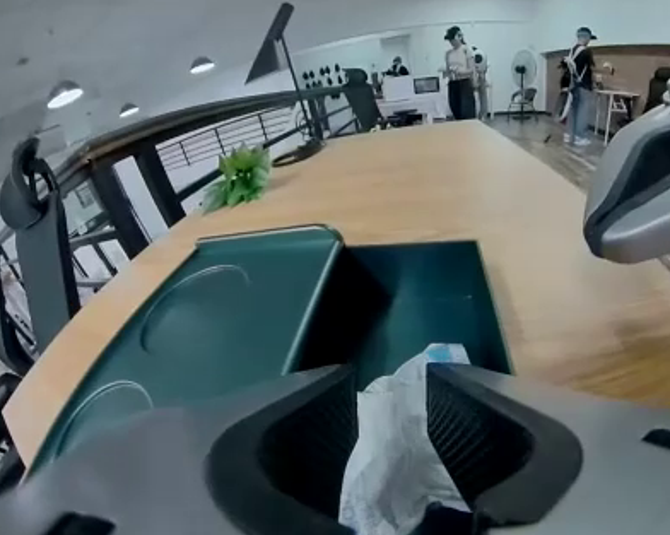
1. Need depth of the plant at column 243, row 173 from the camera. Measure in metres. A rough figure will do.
About 0.57 m from the camera.
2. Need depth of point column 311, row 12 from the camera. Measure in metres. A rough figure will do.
About 3.71 m from the camera.
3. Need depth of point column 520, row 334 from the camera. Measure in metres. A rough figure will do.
About 0.16 m from the camera.
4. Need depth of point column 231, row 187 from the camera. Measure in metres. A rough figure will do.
About 0.57 m from the camera.
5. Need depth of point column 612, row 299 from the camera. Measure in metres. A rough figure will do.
About 0.14 m from the camera.
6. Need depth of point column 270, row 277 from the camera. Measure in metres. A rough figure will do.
About 0.18 m from the camera.
